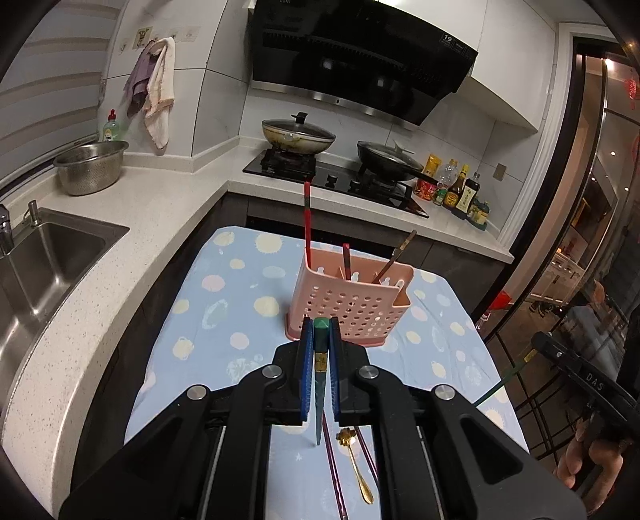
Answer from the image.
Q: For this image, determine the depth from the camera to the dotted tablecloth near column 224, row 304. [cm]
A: That's 40.0 centimetres.
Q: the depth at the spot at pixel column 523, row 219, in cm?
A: The camera is 91.6 centimetres from the spot at pixel column 523, row 219.
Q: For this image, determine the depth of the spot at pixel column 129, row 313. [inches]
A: About 11.1 inches.
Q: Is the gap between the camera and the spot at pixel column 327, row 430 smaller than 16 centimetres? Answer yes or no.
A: No.
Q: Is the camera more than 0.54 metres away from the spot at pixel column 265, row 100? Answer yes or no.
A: Yes.
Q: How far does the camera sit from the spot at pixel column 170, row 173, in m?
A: Close to 0.665 metres.
